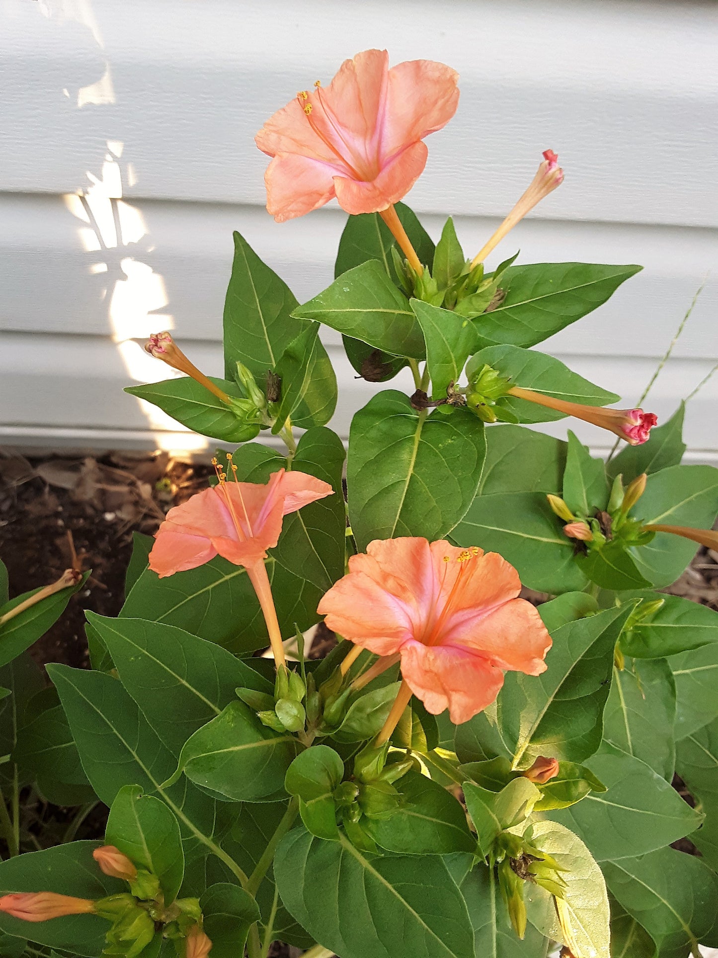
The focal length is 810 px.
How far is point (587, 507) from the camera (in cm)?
18.2
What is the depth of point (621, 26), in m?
0.170
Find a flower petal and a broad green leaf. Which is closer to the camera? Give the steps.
Flower petal: at (450, 679), depth ≈ 11.7 cm
Broad green leaf: at (128, 751), depth ≈ 15.0 cm
Compare the depths: 11.7 < 15.0
Closer to the camera: flower petal
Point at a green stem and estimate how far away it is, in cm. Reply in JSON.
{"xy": [272, 847], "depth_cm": 14.5}
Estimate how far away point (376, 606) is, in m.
0.122
